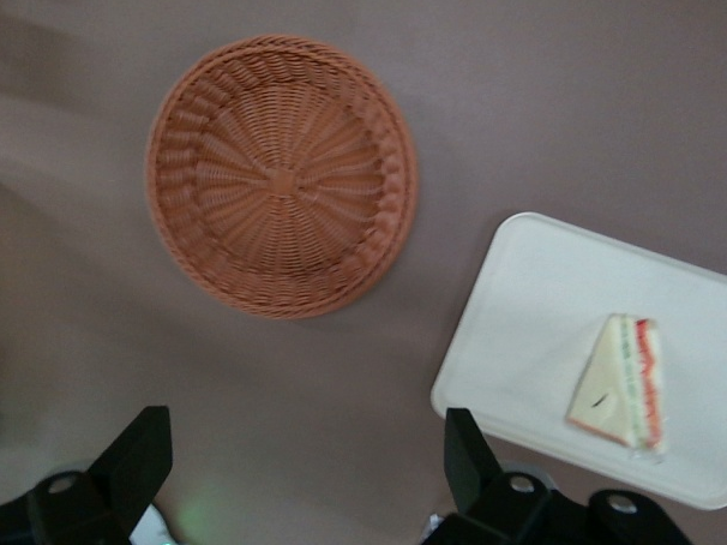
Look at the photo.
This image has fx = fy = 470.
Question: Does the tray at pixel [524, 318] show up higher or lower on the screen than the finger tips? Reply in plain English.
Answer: The tray at pixel [524, 318] is higher in the frame.

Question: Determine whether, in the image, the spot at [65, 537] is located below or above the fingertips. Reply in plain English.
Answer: The spot at [65, 537] appears below the fingertips in the image.

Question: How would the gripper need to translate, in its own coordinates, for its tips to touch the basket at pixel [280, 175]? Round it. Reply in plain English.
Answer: Expressed in the hand's own frame, the displacement to the basket at pixel [280, 175] is 6 cm to the left, 9 cm up and 38 cm forward.

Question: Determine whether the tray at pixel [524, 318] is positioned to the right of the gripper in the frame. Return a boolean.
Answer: true

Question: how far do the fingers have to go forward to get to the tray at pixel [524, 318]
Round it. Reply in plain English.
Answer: The fingertips would draw level with the tray at pixel [524, 318] after a forward move of 37 cm.

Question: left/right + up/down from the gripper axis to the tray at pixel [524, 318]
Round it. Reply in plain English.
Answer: In the gripper's frame, pointing the fingers straight at the tray at pixel [524, 318] calls for a shift of 22 cm to the right and 7 cm down.

